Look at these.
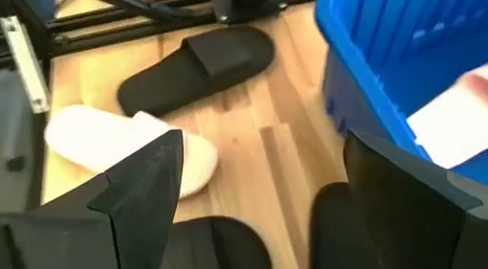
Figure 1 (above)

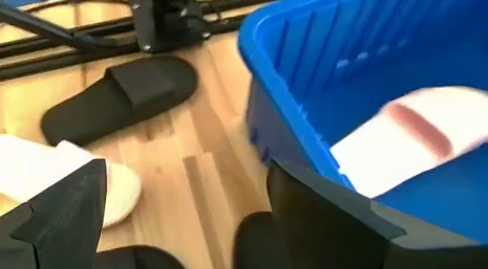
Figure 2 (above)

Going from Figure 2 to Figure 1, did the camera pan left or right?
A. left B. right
A
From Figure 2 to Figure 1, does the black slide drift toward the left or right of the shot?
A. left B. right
B
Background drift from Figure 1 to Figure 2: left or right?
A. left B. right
A
